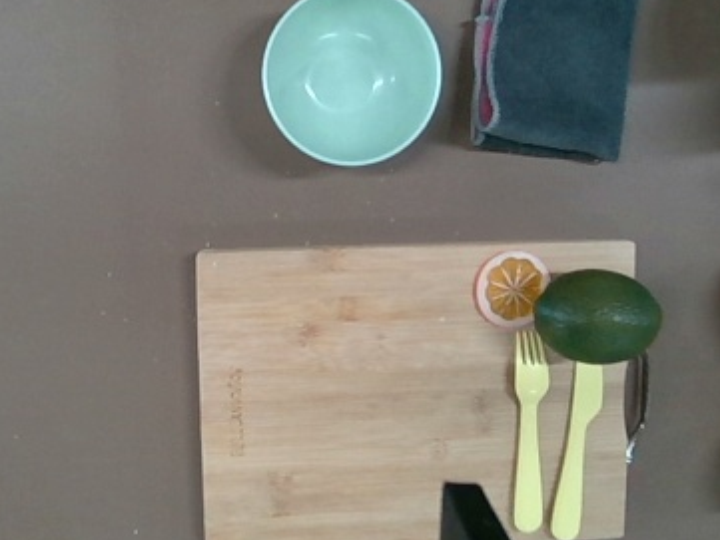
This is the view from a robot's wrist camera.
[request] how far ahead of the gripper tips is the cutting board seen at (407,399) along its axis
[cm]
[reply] 40.1
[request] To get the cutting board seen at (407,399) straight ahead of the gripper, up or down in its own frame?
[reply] down
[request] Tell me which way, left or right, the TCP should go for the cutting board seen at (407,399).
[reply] right
